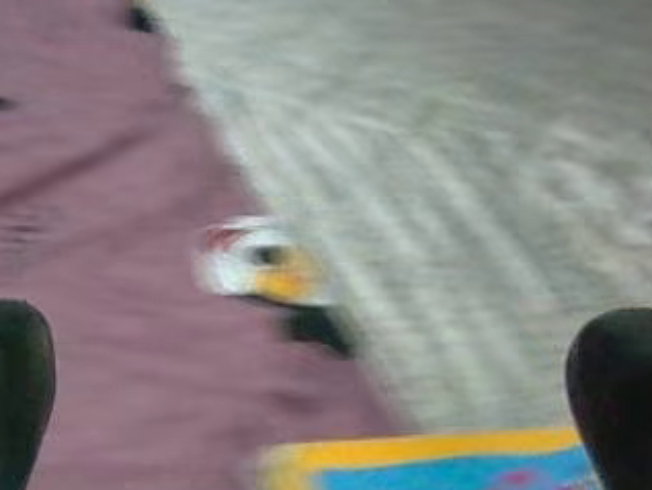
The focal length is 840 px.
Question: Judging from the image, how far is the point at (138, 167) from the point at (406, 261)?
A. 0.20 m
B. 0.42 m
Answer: A

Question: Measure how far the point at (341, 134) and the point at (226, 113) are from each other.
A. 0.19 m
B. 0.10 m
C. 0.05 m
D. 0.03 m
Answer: B

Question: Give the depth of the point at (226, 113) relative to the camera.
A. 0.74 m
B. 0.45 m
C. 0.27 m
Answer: A

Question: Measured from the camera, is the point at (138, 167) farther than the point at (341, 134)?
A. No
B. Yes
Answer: A

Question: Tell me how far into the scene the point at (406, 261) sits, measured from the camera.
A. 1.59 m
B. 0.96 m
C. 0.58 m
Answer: C

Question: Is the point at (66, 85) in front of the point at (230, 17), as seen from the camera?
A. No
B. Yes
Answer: B

